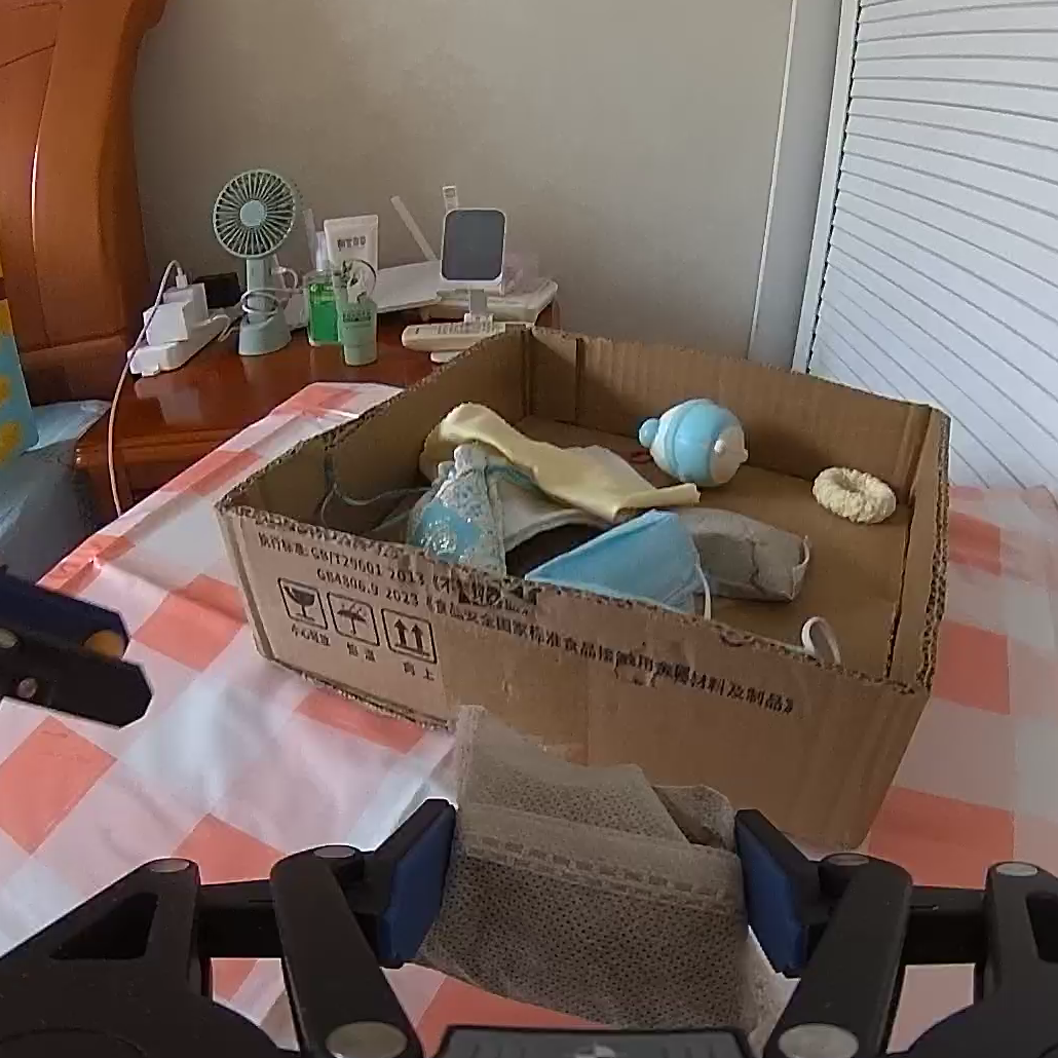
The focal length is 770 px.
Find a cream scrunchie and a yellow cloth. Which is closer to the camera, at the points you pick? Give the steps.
Cream scrunchie: at (863, 497), depth ≈ 36.9 cm
Yellow cloth: at (589, 479), depth ≈ 32.5 cm
Depths: 32.5 < 36.9
Closer to the camera: yellow cloth
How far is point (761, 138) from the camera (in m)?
0.791
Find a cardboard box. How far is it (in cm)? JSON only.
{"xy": [725, 707], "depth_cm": 21.4}
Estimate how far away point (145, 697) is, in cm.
17.3
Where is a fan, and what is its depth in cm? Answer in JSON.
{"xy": [252, 215], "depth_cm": 65.7}
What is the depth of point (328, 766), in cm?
26.1
